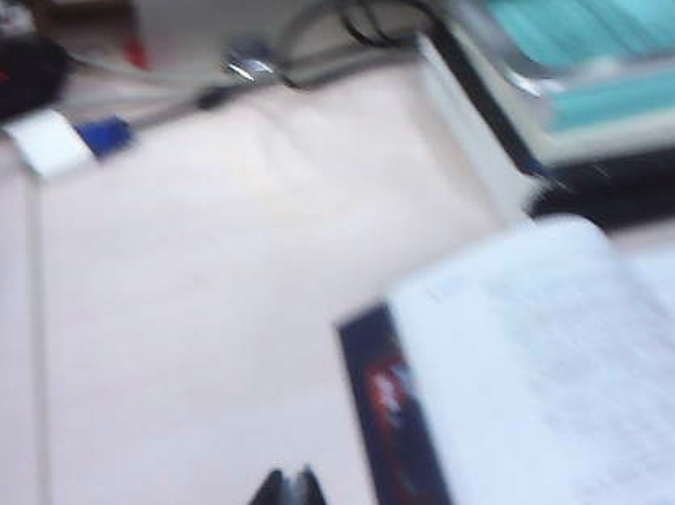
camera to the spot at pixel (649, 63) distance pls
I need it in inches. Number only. 19.2
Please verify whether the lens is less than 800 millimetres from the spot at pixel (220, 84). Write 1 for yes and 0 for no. 1
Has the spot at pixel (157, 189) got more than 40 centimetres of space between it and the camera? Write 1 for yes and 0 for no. 1
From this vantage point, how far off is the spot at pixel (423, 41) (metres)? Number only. 0.606
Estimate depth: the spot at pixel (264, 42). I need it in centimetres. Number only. 62.5
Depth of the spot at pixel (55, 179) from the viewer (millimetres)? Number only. 541
